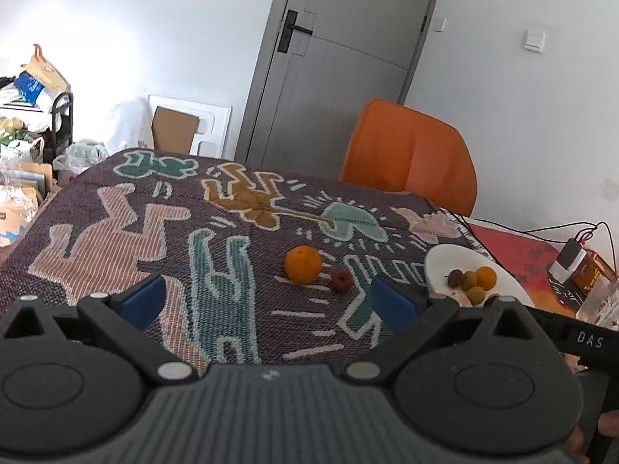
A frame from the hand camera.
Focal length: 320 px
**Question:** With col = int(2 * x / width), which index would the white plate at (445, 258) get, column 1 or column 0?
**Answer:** column 1

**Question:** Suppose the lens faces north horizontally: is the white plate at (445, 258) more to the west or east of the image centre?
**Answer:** east

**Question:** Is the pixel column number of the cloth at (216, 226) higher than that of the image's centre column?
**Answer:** no

